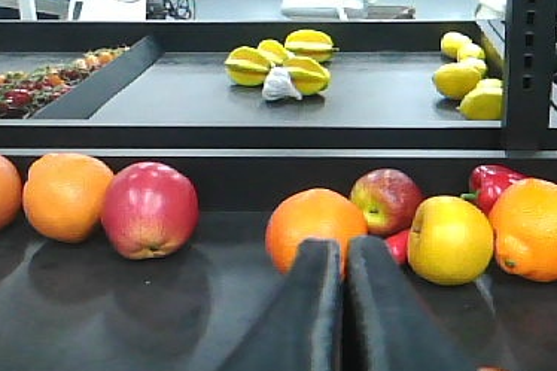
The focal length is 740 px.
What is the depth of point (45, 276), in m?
0.731
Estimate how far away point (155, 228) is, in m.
0.726
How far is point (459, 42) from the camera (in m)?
1.524
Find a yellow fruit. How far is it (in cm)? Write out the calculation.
Location: (454, 79)
Endpoints: (441, 93), (470, 64)
Size in pixels = √((470 − 441)² + (93 − 64)²) = 41 px
Real size ≈ 6.9 cm
Distance = focal length × real size ÷ size in pixels = 740 × 6.9 ÷ 41 = 124.5 cm
